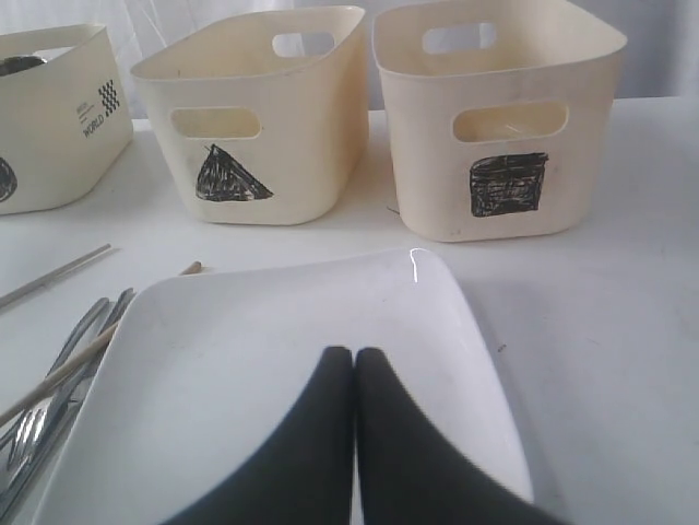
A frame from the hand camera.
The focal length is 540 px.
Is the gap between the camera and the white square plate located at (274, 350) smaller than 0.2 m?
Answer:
No
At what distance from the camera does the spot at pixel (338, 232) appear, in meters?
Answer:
0.437 m
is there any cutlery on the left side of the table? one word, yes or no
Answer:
yes
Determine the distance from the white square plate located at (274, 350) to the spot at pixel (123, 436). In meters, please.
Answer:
0.093 m
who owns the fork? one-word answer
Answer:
unknown
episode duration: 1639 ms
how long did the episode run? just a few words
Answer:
1639 ms
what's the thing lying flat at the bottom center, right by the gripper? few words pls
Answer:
a white plate
